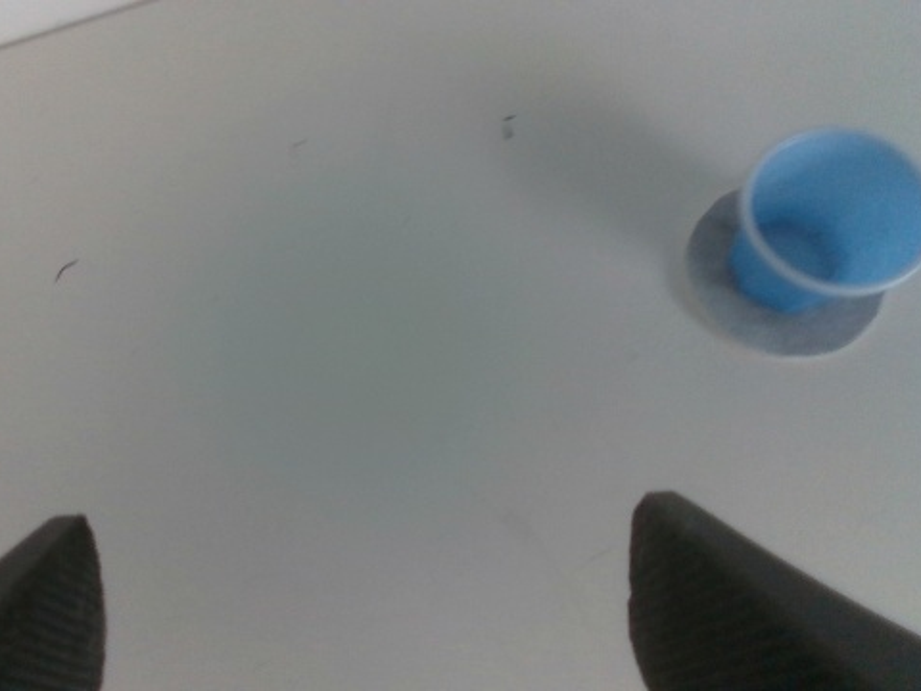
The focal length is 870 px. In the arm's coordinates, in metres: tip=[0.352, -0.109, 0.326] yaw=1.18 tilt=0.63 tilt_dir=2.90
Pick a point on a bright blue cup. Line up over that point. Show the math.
Bright blue cup: pixel (835, 238)
Spot straight below the gripper: (436, 569)
Offset right in the image ≈ 0.189 m
Offset up in the image ≈ 0.140 m
Image right, in the arm's axes = (cos(yaw), sin(yaw)) = (cos(1.18), sin(1.18)) = (0.381, 0.925)
Image up, in the arm's axes = (-sin(yaw), cos(yaw)) = (-0.925, 0.381)
Move = offset right × image right + offset up × image up = 0.189 × (0.381, 0.925) + 0.140 × (-0.925, 0.381) = (-0.057, 0.228) m
Target = tip + move = (0.352, -0.109) + (-0.057, 0.228) = (0.295, 0.119) m
Length of the move = √((-0.057)² + 0.228²) = 0.235 m
Already lined up (within 0.02 m)? 0.235 ≥ 0.02, so no
